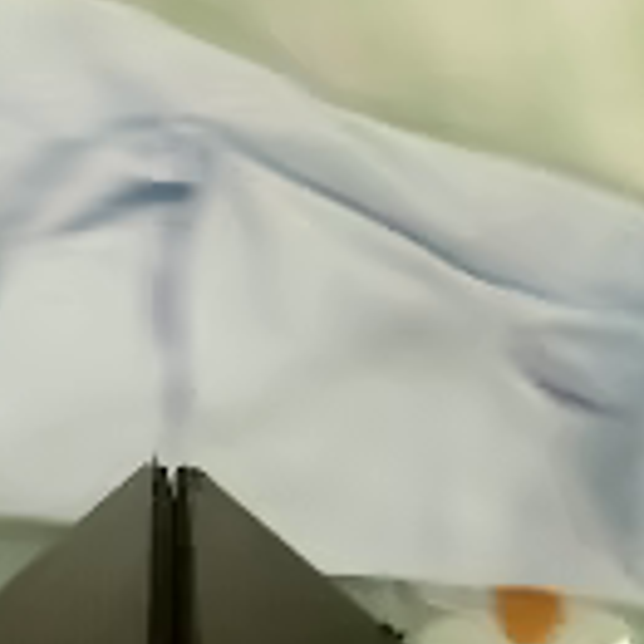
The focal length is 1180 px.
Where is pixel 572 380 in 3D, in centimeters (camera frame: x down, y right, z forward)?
(2.6, 10.9, 52.9)

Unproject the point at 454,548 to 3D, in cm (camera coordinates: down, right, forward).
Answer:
(9.2, 5.4, 48.9)

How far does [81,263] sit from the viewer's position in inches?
15.84

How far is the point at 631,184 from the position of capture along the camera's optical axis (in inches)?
21.74

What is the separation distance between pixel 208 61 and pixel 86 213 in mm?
76

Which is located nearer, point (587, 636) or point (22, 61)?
point (22, 61)

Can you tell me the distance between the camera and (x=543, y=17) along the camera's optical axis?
0.523m

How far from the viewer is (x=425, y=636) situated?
479 mm

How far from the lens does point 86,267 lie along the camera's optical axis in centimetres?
40.3

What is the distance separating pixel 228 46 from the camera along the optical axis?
43.5cm

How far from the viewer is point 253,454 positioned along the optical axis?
1.441 ft

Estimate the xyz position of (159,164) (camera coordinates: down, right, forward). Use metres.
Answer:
(-0.056, -0.058, 0.419)

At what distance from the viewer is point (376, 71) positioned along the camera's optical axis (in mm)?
473

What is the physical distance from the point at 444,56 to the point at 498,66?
0.029m

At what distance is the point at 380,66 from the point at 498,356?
5.14 inches

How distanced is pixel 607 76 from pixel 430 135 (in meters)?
0.105

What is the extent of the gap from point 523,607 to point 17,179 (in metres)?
0.278

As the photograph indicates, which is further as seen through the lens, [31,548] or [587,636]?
[587,636]

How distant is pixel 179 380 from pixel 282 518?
0.068 meters

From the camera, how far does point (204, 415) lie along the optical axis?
428mm
